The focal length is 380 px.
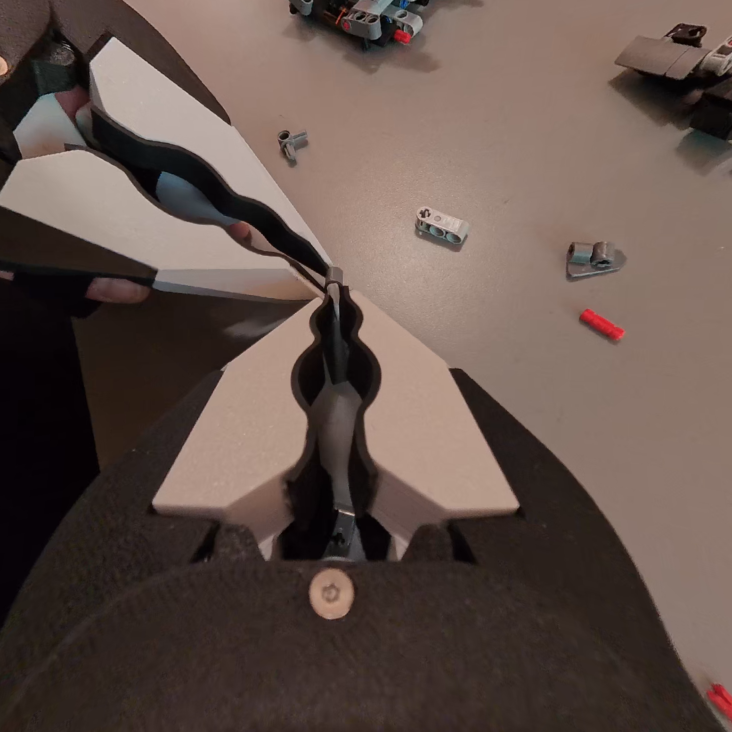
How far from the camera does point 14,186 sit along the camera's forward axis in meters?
0.087

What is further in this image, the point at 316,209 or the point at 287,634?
the point at 316,209

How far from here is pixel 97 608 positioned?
52 mm

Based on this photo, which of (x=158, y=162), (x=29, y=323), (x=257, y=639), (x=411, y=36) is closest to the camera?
(x=257, y=639)

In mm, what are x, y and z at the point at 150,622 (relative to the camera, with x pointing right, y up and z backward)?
(-27, -31, -48)

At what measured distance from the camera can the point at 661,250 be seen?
0.163 metres

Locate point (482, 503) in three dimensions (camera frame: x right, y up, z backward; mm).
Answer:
(19, -23, -69)

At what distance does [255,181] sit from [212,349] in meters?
0.076

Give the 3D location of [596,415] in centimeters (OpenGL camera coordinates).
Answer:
(8.4, -1.7, -15.0)

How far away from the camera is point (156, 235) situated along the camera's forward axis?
0.107 metres

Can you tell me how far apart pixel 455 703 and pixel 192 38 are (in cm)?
31.8

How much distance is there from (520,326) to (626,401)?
45mm

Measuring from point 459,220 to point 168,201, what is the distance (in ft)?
0.403

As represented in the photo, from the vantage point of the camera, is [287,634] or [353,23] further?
[353,23]

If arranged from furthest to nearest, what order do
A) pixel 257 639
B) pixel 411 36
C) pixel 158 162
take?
pixel 411 36 → pixel 158 162 → pixel 257 639

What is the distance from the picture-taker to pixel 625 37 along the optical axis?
0.188 meters

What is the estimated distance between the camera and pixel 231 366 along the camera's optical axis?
93mm

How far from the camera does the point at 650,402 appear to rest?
0.150 meters

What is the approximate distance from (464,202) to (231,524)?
16.6 cm

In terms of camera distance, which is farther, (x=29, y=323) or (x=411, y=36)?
(x=411, y=36)

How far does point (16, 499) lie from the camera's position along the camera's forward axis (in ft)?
0.502

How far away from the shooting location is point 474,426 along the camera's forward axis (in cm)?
8.3

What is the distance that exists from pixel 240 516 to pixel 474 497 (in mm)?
40
